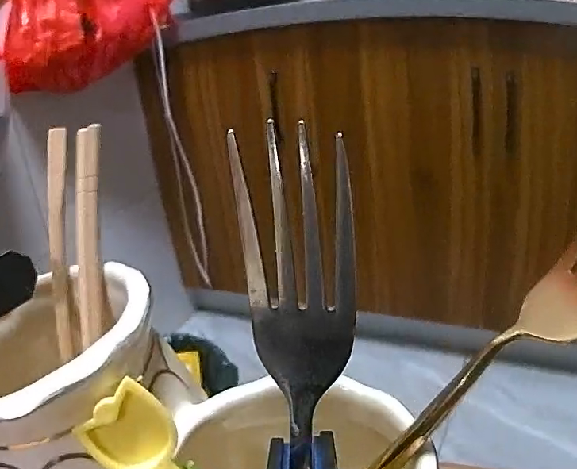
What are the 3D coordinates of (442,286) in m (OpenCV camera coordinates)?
(0.334, 0.107, 1.023)

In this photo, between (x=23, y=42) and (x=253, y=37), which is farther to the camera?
(x=253, y=37)

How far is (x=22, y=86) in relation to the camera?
814mm

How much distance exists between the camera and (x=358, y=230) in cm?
105.8

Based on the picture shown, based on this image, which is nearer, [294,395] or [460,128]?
[294,395]

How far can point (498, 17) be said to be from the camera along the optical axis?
0.734 m

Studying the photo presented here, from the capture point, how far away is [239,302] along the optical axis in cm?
130.9

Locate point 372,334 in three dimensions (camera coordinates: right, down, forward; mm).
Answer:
(205, 241, 1162)

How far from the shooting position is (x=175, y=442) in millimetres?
120

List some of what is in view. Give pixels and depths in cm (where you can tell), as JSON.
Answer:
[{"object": "vase", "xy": [122, 315]}, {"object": "gold fork", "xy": [566, 300]}, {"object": "steel fork", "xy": [303, 343], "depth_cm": 12.9}]

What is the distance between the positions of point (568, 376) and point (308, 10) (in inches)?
38.08

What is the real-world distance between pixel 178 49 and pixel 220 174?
31.6cm

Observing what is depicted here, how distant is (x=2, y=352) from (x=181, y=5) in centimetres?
117.2

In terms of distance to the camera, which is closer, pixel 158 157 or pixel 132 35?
pixel 132 35

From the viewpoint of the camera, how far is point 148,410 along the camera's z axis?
118 mm

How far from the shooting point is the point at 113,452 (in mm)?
115

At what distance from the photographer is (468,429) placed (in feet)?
2.888

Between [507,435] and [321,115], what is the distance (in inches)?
29.49
